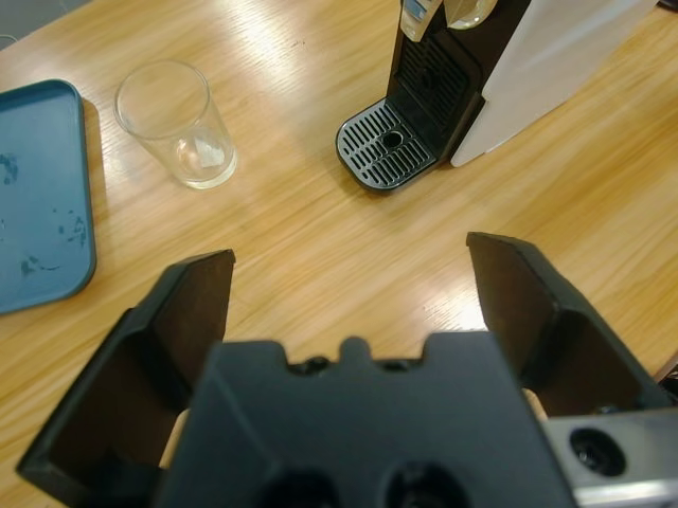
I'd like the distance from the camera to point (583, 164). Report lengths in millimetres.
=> Approx. 327 mm.
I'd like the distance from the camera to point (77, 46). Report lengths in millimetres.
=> Approx. 338 mm.
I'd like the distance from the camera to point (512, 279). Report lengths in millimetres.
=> Approx. 94 mm.
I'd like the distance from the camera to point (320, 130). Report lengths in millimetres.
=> Approx. 326 mm.
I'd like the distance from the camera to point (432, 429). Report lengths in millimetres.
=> Approx. 43 mm.
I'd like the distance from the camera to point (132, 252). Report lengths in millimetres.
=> Approx. 293 mm.
